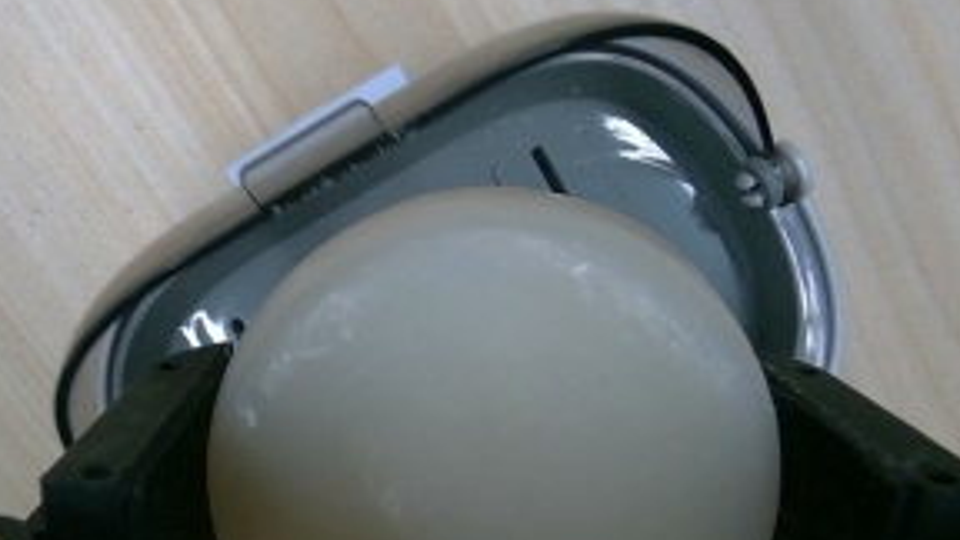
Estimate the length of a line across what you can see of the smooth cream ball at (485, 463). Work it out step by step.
Physical size ≈ 6.3 cm
Edges: (211, 463), (778, 463)
Size in the image = 778 − 211 = 567 px
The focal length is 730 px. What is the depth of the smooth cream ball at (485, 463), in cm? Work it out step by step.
Distance from the camera = focal length × physical size / size in the image = 730 × 6.3 / 567 = 8.1 cm
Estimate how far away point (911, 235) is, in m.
0.164
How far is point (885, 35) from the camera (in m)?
0.153
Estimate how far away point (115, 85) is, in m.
0.152
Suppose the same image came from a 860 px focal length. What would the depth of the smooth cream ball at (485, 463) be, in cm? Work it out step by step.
Distance from the camera = focal length × physical size / size in the image = 860 × 6.3 / 567 = 9.6 cm
